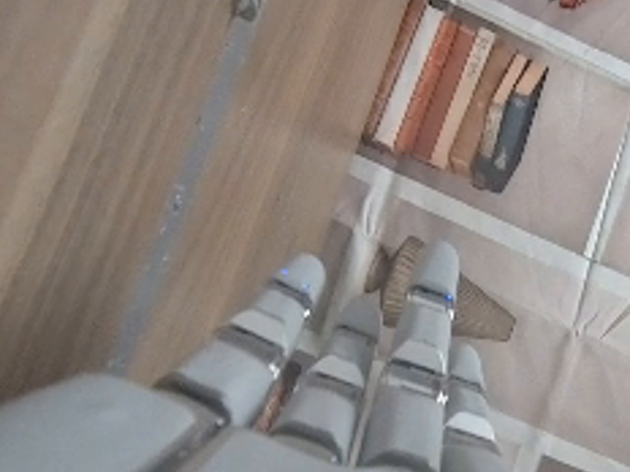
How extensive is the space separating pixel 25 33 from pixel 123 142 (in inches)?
2.04

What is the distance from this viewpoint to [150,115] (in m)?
0.23

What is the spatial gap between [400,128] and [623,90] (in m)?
0.21

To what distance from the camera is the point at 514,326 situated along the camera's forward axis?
1.680 feet

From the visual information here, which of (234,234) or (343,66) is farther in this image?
(343,66)

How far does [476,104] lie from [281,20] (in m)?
0.29

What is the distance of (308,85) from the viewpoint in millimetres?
378

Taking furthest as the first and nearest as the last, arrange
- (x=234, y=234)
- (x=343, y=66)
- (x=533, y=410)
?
(x=533, y=410) → (x=343, y=66) → (x=234, y=234)

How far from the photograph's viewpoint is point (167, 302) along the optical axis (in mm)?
284

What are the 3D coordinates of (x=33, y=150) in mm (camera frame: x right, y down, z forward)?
(-69, -18, 186)

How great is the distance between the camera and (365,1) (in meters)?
0.44

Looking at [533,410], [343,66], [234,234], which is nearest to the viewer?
[234,234]

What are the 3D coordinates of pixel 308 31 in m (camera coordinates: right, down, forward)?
(0.001, -0.099, 0.352)

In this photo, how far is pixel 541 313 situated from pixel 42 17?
17.22 inches

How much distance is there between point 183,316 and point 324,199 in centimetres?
21.8

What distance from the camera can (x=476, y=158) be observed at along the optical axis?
1.783 feet

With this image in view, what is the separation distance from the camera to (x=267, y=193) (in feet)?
1.20

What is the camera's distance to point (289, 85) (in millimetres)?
350

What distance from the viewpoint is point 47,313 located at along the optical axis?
8.28 inches

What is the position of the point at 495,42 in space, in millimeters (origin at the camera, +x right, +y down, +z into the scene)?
(167, -164, 558)

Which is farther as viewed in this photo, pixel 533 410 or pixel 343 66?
pixel 533 410

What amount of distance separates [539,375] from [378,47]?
291 millimetres
